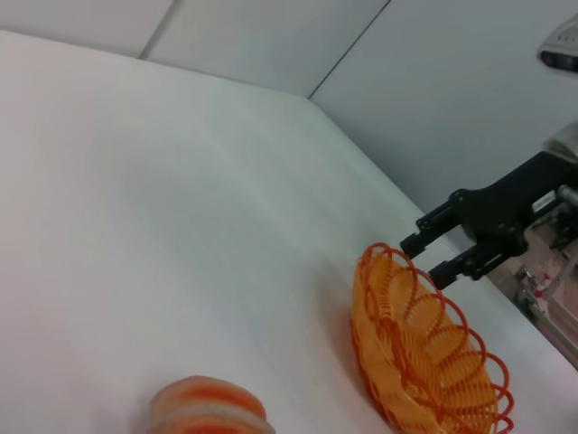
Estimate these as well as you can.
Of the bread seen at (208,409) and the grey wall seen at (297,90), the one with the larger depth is the grey wall.
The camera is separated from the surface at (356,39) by 871 mm.
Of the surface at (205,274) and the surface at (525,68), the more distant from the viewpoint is the surface at (525,68).
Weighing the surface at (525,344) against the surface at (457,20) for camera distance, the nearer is the surface at (525,344).
